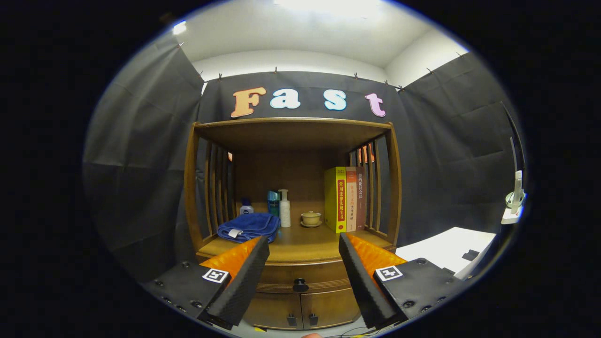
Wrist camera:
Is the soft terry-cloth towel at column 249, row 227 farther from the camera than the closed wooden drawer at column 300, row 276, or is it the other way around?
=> soft terry-cloth towel
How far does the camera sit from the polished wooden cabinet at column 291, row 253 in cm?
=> 37.3
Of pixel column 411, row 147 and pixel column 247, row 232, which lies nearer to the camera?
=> pixel column 247, row 232
